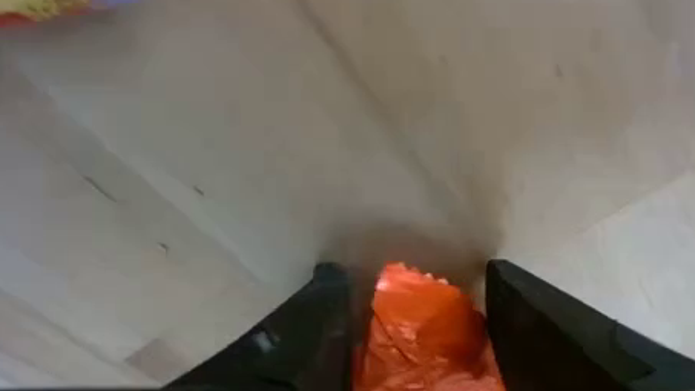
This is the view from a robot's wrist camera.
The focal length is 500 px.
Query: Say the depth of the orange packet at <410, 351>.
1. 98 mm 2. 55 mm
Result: 1
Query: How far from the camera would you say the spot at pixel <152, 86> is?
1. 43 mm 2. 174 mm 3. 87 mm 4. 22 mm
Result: 3
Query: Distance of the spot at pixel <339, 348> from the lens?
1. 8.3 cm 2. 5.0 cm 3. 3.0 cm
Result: 1
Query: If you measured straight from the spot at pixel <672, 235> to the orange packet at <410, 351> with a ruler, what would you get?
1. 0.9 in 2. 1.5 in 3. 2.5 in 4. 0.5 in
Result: 3
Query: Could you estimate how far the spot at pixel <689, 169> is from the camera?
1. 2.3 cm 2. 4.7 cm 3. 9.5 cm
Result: 3
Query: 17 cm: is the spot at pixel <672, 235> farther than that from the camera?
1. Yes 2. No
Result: 2
